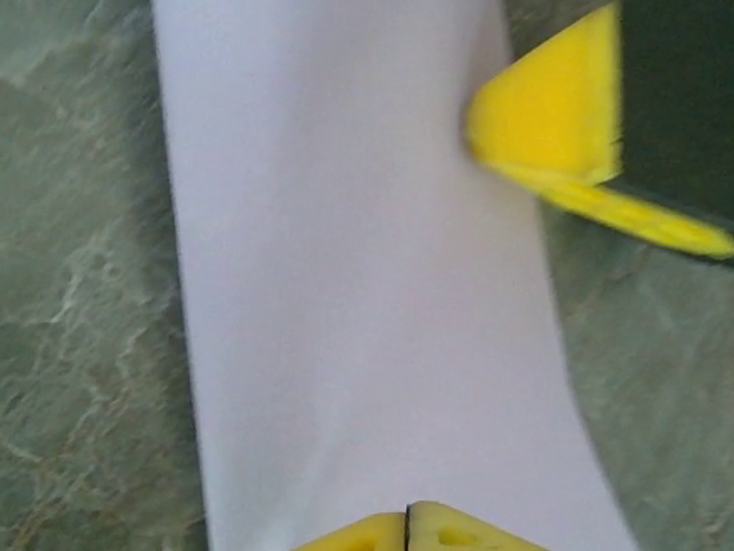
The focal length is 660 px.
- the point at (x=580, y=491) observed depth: 16 centimeters
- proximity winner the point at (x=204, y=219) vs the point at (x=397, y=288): the point at (x=204, y=219)
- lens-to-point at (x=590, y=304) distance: 17 centimeters
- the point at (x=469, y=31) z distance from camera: 16 centimeters
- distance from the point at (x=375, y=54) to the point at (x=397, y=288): 5 centimeters
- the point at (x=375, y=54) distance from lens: 14 centimeters
